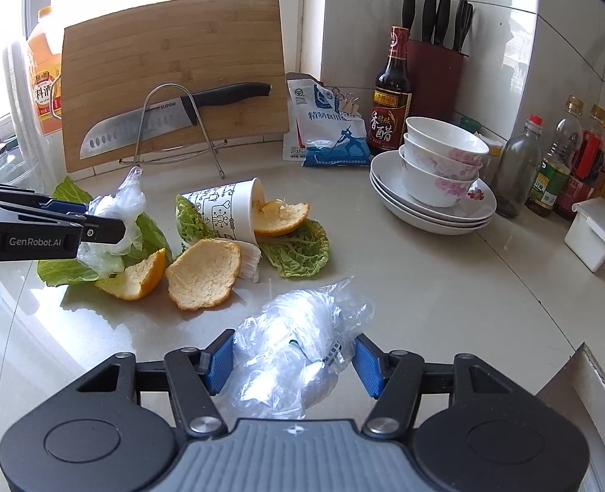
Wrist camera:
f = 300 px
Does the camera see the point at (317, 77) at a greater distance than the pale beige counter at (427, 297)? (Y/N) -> Y.
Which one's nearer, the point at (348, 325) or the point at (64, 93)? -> The point at (348, 325) is nearer.
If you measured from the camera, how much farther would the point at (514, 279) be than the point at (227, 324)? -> Estimated 0.061 m.
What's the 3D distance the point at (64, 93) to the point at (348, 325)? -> Somewhere around 0.496 m.
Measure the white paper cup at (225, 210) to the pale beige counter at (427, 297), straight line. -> Close to 0.213 m.
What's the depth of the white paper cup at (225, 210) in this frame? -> Maybe 0.275 m.
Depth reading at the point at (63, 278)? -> Close to 0.241 m.
